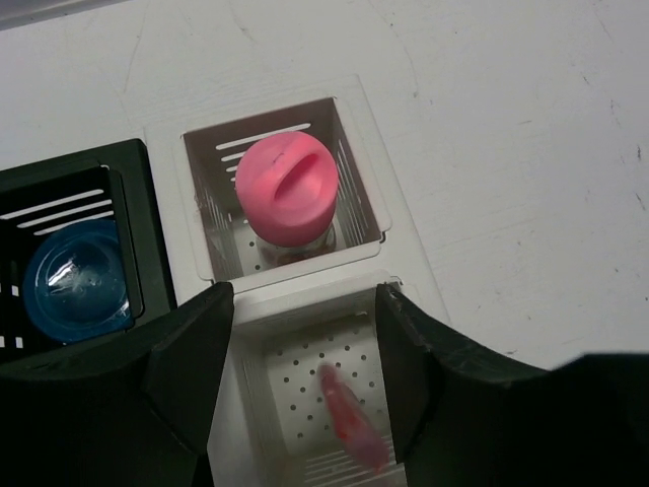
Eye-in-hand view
Query: How far back from the lens is pixel column 608, row 103?
[a] 9cm
[b] 17cm
[c] 34cm
[d] 4cm
Result: c
Query: What's the camera-distance offset of pixel column 456, row 185 beyond pixel column 136, row 356?
[a] 12cm
[b] 6cm
[c] 24cm
[d] 50cm
Result: c
Query: Pixel column 455, row 102 vs pixel column 373, row 392, which is nearer the lens?
[a] pixel column 455, row 102
[b] pixel column 373, row 392
Result: b
Query: 10cm — is pixel column 366, row 337 closer than that to the camera?
[a] No
[b] Yes
Result: a
